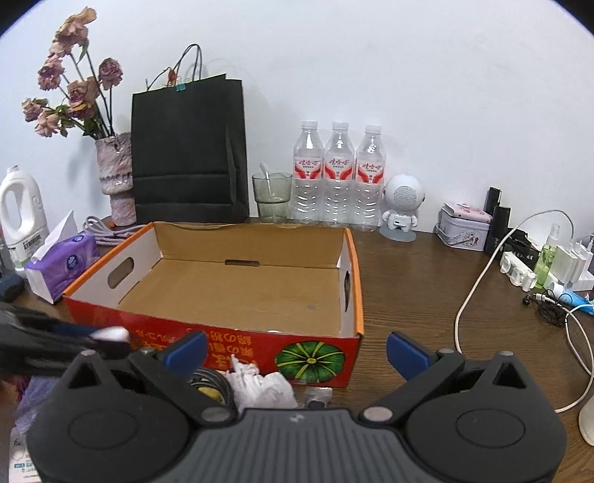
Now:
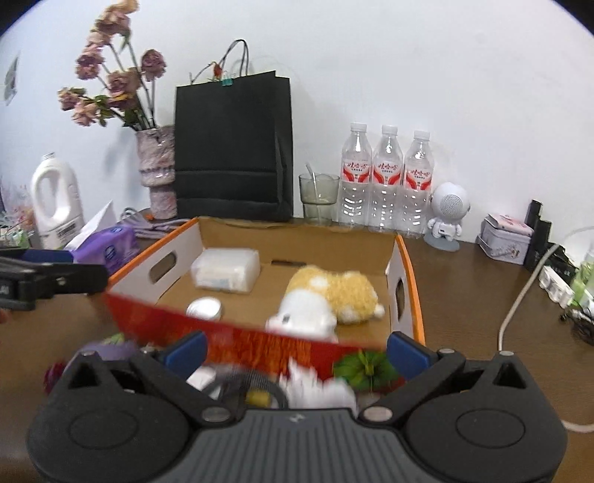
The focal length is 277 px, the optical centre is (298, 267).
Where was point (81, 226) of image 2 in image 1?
[45, 236]
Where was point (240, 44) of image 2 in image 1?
[194, 48]
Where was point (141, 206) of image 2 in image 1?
[103, 214]
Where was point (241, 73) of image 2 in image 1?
[194, 78]
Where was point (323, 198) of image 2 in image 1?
[277, 196]
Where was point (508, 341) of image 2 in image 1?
[467, 327]
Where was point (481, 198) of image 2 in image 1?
[436, 188]
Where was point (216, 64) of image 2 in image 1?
[171, 69]
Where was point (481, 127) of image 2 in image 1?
[434, 118]
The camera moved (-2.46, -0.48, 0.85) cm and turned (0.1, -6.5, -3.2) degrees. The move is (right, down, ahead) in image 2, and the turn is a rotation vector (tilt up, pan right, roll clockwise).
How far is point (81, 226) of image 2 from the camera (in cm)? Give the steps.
Match in image 1: (45, 236)
Lens distortion: too large to triangulate
Depth by eye: about 46.8 cm
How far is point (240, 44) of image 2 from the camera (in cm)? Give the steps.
Match in image 1: (194, 48)
Lens distortion: too large to triangulate
Depth by eye: about 47.6 cm
